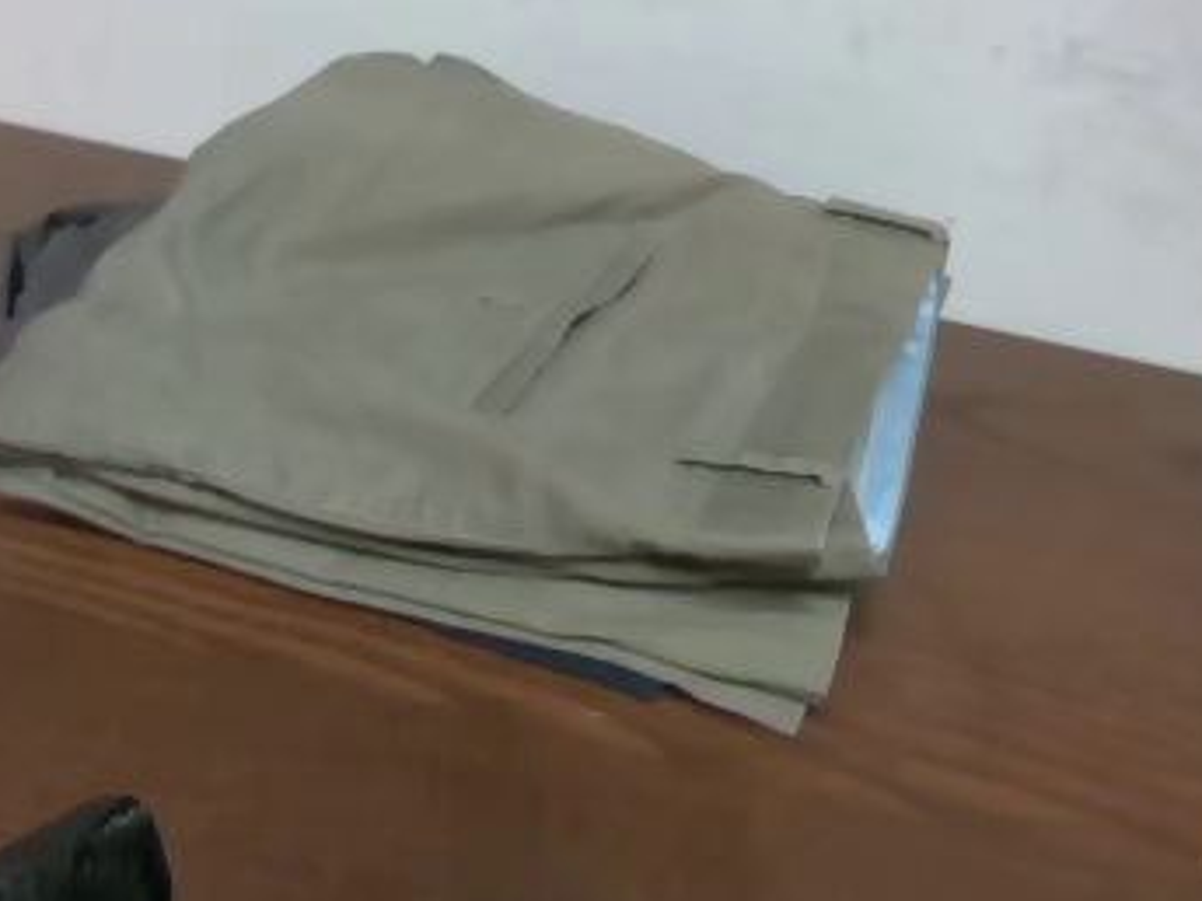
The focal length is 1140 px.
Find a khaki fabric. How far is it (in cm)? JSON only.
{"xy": [455, 378], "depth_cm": 36.3}
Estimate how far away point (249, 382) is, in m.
0.36
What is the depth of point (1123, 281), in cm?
57.6
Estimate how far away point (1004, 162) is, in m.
0.56
